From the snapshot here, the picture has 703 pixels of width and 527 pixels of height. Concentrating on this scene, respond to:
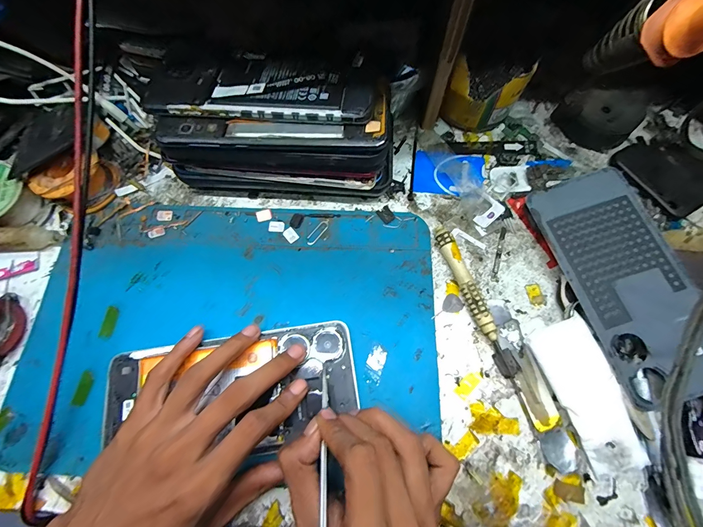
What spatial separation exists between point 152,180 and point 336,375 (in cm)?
23.3

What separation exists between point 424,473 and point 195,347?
166mm

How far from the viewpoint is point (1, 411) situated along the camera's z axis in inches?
9.14

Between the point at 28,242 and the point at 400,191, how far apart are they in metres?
0.303

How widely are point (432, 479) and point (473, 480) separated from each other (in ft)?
0.125

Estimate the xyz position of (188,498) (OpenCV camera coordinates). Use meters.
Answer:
(-0.082, 0.119, 0.169)

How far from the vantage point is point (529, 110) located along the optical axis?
314mm

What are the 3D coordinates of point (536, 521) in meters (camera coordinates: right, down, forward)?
(0.114, 0.159, 0.207)

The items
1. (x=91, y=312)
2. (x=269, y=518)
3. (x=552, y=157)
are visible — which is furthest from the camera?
(x=552, y=157)

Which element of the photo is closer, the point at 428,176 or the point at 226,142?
the point at 226,142

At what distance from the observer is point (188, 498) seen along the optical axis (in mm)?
169

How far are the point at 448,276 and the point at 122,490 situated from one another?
0.242 meters

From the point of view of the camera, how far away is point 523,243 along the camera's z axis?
27.2cm

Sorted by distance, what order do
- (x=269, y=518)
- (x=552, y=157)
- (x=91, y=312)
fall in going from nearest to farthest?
(x=269, y=518), (x=91, y=312), (x=552, y=157)

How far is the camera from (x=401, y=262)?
0.265 meters

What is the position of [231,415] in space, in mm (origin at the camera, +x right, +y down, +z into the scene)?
(-68, 86, 190)

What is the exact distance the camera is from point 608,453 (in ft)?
0.694

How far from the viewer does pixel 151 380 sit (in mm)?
211

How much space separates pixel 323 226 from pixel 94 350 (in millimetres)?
194

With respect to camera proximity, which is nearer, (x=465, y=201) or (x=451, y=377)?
(x=451, y=377)

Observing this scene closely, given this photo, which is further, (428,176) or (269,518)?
(428,176)

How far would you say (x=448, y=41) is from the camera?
0.229 meters

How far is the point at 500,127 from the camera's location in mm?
309
